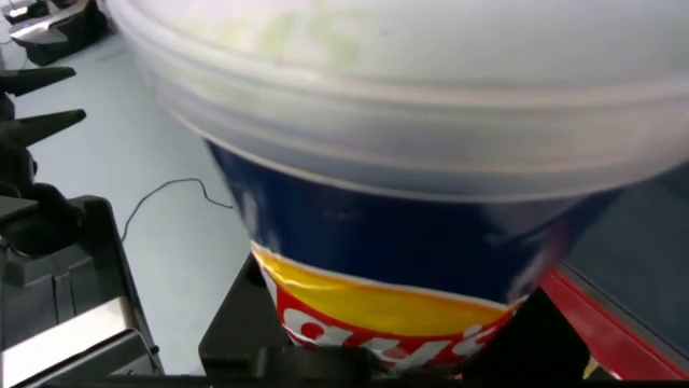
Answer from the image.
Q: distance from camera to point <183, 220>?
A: approximately 1.49 meters
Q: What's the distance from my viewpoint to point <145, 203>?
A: approximately 1.58 meters
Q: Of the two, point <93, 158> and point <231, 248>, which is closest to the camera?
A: point <231, 248>
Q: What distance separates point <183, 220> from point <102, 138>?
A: approximately 0.84 meters
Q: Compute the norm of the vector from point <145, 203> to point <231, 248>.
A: approximately 0.53 meters
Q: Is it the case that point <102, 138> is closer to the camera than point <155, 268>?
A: no
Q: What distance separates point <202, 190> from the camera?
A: approximately 1.56 meters
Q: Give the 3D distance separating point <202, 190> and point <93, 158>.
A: approximately 0.73 meters
